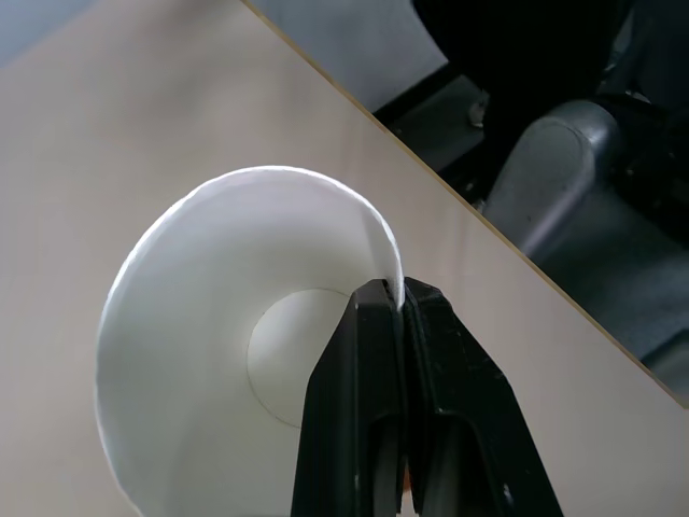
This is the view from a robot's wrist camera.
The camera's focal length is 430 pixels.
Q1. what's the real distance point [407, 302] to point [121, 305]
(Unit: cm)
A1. about 6.1 cm

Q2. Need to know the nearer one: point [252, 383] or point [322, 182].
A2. point [322, 182]

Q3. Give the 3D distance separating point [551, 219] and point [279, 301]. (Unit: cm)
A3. about 35.6 cm

